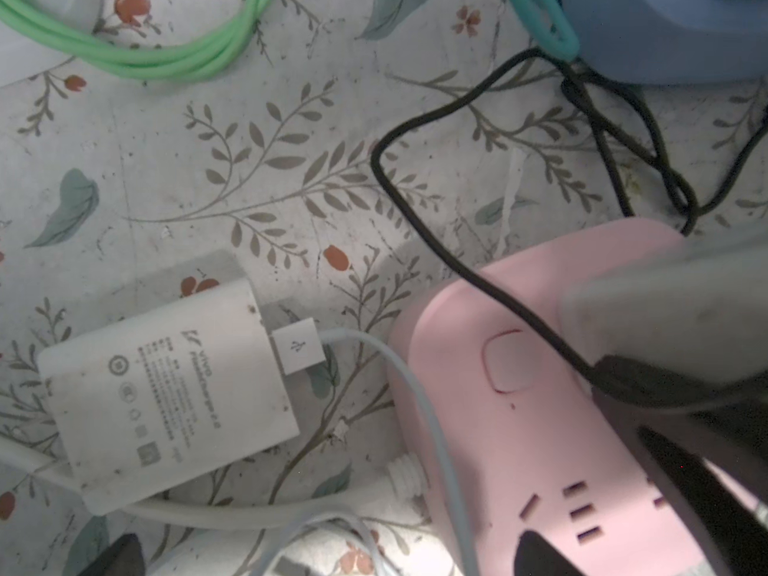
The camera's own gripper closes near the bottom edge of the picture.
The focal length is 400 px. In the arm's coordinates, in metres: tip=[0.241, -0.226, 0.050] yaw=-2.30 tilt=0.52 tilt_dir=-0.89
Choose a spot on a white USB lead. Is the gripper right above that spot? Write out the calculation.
White USB lead: pixel (296, 346)
Where the gripper would land: (312, 495)
Gap right in the picture ≈ -0.006 m
Gap up in the picture ≈ 0.047 m
Picture right, in the arm's axes = (cos(yaw), sin(yaw)) = (cos(-2.30), sin(-2.30)) = (-0.666, -0.746)
Picture up, in the arm's axes = (-sin(yaw), cos(yaw)) = (0.746, -0.666)
Move = gap right × picture right + gap up × picture up = -0.006 × (-0.666, -0.746) + 0.047 × (0.746, -0.666) = (0.039, -0.027) m
New position = tip + move = (0.241, -0.226) + (0.039, -0.027) = (0.280, -0.253) m
Distance to move = √(0.039² + (-0.027)²) = 0.047 m
Lined up (within 0.02 m)? 0.047 ≥ 0.02, so no
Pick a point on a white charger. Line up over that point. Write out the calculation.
White charger: pixel (165, 392)
Where the gripper would land: (312, 495)
Gap right in the picture ≈ -0.041 m
Gap up in the picture ≈ 0.035 m
Picture right, in the arm's axes = (cos(yaw), sin(yaw)) = (cos(-2.30), sin(-2.30)) = (-0.666, -0.746)
Picture up, in the arm's axes = (-sin(yaw), cos(yaw)) = (0.746, -0.666)
Move = gap right × picture right + gap up × picture up = -0.041 × (-0.666, -0.746) + 0.035 × (0.746, -0.666) = (0.053, 0.007) m
New position = tip + move = (0.241, -0.226) + (0.053, 0.007) = (0.294, -0.219) m
Distance to move = √(0.053² + 0.007²) = 0.053 m
Lined up already (within 0.02 m)? 0.053 ≥ 0.02, so no
